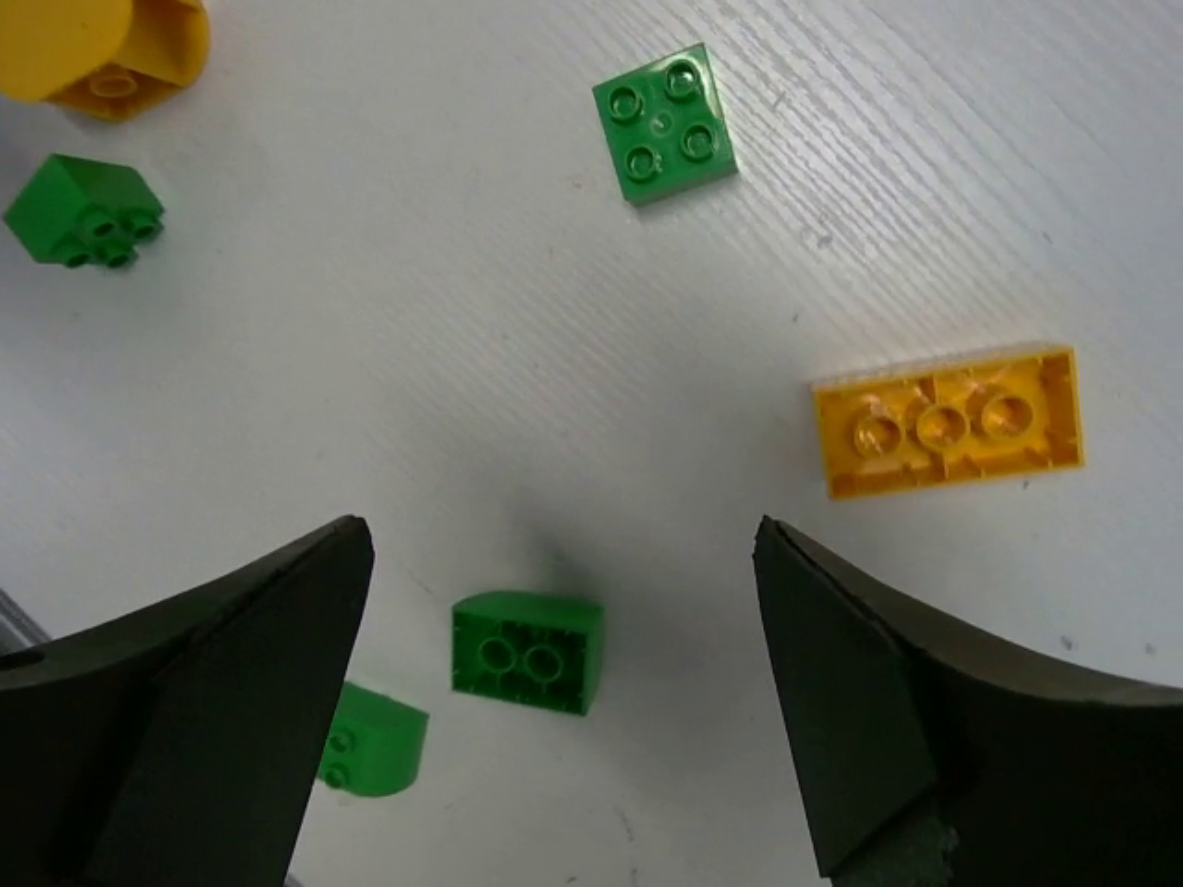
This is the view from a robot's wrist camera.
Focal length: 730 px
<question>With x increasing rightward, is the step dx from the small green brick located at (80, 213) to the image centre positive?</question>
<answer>Yes.</answer>
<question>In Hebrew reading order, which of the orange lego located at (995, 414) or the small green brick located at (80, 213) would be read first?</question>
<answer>The orange lego.</answer>
